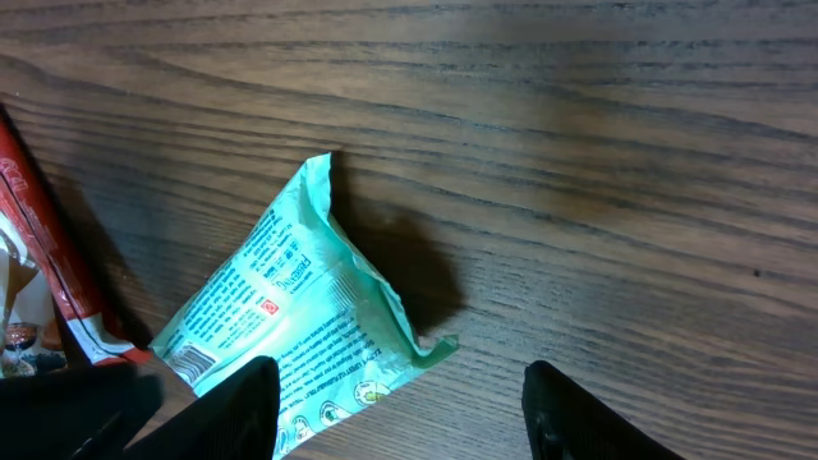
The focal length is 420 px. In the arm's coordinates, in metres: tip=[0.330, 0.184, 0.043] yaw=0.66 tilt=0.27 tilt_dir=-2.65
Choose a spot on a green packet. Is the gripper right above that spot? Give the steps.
Green packet: pixel (297, 304)
Going straight down, the gripper lands at: (446, 277)
Offset right in the image ≈ -0.046 m
Offset up in the image ≈ -0.006 m
Image right, in the arm's axes = (cos(yaw), sin(yaw)) = (cos(0.66), sin(0.66)) = (0.790, 0.613)
Image up, in the arm's axes = (-sin(yaw), cos(yaw)) = (-0.613, 0.790)
Move = offset right × image right + offset up × image up = -0.046 × (0.790, 0.613) + (-0.006) × (-0.613, 0.790) = (-0.033, -0.033) m
New position = tip + move = (0.330, 0.184) + (-0.033, -0.033) = (0.297, 0.151) m
Distance to move = √((-0.033)² + (-0.033)²) = 0.047 m
Lined up (within 0.02 m)? 0.047 ≥ 0.02, so no
